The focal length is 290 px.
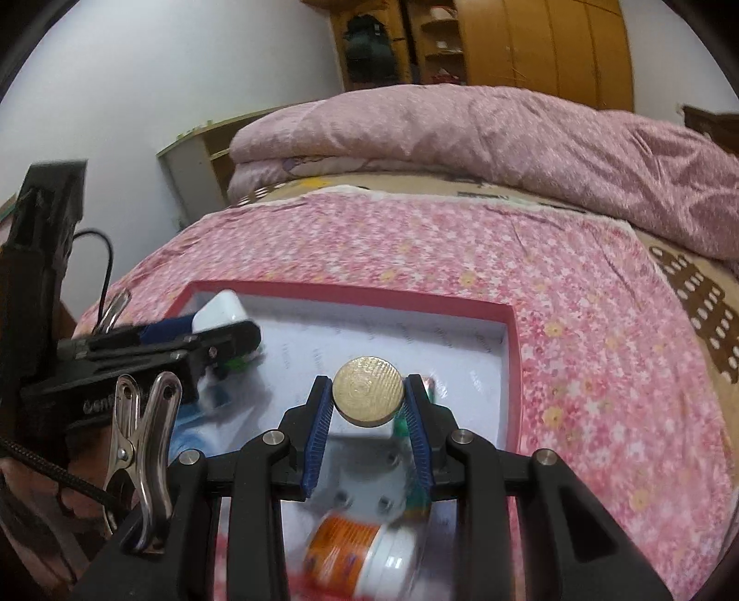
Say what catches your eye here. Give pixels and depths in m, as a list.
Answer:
- orange label (360,554): 0.081 m
- round tan disc (367,391): 0.116 m

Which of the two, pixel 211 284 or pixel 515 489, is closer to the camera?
pixel 515 489

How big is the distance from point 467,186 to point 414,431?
504 mm

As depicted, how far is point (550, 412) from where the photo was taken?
5.36 inches

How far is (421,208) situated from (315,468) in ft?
1.172

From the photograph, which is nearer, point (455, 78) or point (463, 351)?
point (463, 351)

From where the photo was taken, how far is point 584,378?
13.6 cm

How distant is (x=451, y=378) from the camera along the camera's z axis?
16.7cm

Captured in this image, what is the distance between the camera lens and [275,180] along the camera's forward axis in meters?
0.685

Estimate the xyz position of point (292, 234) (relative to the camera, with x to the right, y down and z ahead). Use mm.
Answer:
(-102, -99, 353)

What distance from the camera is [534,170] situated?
40.5 cm

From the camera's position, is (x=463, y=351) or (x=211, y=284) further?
(x=211, y=284)

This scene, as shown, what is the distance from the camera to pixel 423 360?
7.05 inches

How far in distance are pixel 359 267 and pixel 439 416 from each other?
19.8 centimetres

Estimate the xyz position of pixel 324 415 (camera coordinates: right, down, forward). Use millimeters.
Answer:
(-17, 39, 100)

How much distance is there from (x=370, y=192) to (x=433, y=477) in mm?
421

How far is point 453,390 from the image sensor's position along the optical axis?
0.530ft

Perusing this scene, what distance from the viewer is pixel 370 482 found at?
4.93 inches
